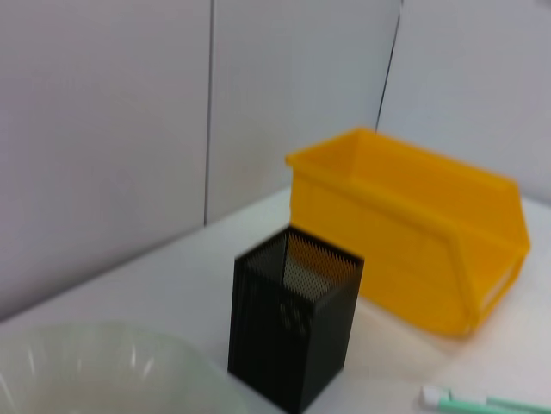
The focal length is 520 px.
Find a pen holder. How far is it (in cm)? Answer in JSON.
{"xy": [293, 332], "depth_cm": 37.3}
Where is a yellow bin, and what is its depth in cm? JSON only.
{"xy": [413, 233], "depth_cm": 46.7}
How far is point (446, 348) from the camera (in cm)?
49.3
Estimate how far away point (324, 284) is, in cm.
43.3
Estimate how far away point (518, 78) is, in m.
0.79
